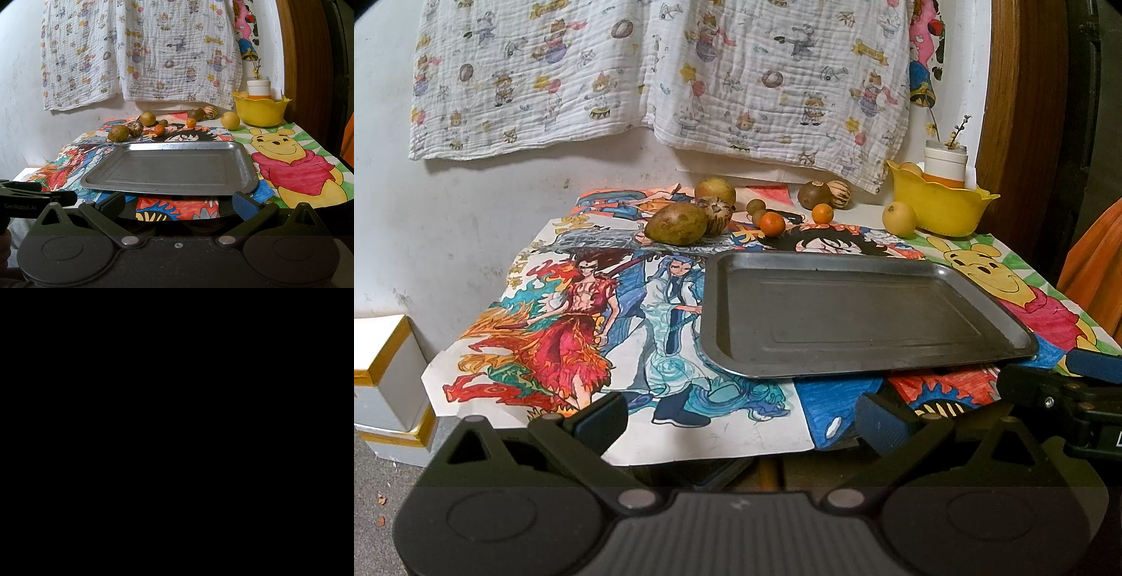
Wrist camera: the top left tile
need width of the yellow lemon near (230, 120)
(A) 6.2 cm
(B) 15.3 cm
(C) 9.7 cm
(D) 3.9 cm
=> A
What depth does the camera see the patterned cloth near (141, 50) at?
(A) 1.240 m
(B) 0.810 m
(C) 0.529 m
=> C
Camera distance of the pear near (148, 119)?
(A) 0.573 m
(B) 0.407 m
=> A
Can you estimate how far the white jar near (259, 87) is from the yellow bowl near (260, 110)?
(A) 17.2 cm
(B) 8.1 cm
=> B
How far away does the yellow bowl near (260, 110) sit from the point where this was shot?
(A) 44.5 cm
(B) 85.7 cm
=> A
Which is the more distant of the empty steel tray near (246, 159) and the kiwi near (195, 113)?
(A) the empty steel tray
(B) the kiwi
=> B
